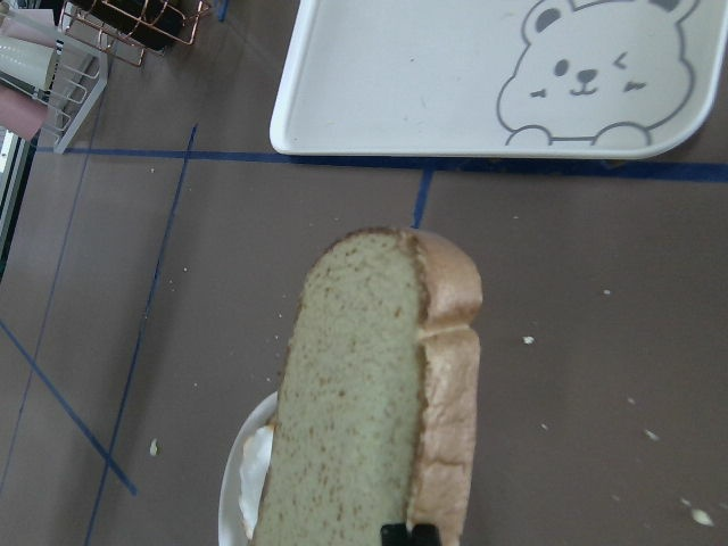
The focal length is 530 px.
> whats closer to the camera the spot at pixel 216,311 or the spot at pixel 366,170
The spot at pixel 366,170.
> Which object lies further away from the lens, the spot at pixel 448,191 or the spot at pixel 572,223?
The spot at pixel 448,191.
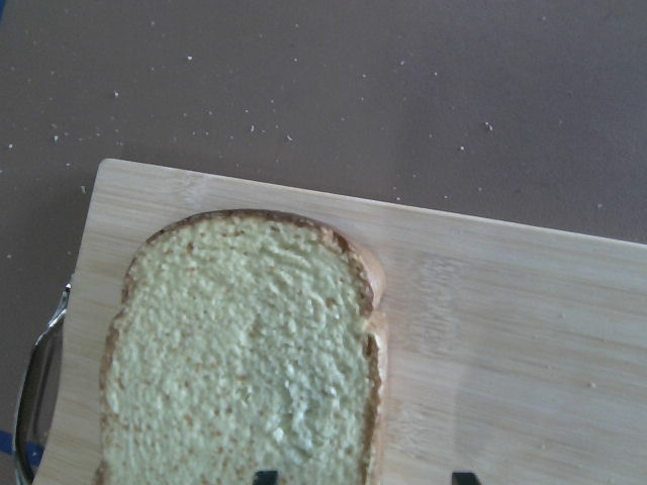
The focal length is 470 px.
> whats closer to the camera the spot at pixel 240,36 or the spot at pixel 250,457
The spot at pixel 250,457.
> Which object lies further away from the lens, the spot at pixel 319,200 or the spot at pixel 5,396?
The spot at pixel 5,396.
